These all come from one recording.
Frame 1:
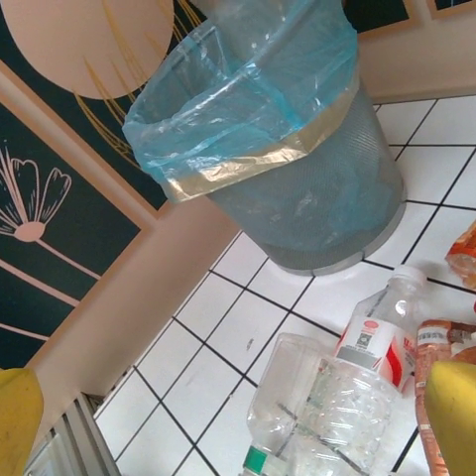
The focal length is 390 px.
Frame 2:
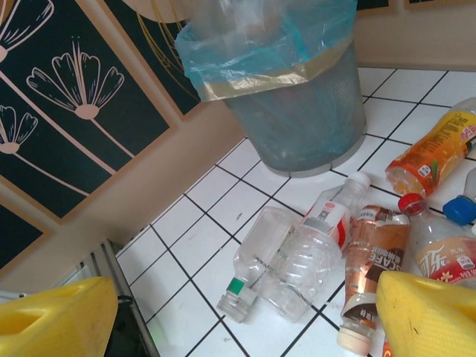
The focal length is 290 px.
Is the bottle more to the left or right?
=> right
